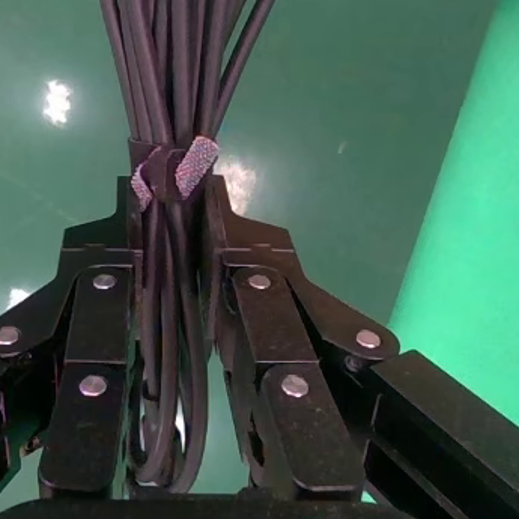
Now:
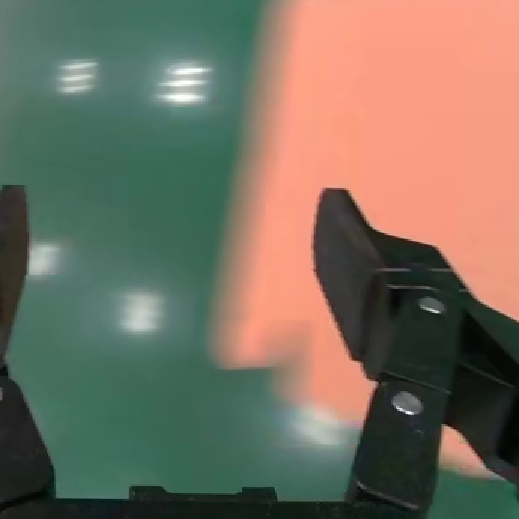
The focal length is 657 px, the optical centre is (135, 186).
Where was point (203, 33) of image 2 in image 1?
out of view
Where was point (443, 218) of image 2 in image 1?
out of view
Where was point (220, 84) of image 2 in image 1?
out of view
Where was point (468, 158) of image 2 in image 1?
out of view
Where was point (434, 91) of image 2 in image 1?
out of view
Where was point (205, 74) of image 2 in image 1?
out of view
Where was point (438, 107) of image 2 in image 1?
out of view
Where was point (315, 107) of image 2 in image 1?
out of view
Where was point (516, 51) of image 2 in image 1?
out of view
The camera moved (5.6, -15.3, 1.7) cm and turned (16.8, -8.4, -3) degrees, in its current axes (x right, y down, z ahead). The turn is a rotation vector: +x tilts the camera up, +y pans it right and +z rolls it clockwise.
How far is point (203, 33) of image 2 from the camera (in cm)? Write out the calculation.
Same point in image 1: out of view, so can't triangulate
Depth by eye ≈ 65.6 cm
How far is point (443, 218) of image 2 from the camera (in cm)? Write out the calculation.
Same point in image 1: out of view, so can't triangulate
Depth by eye ≈ 40.7 cm
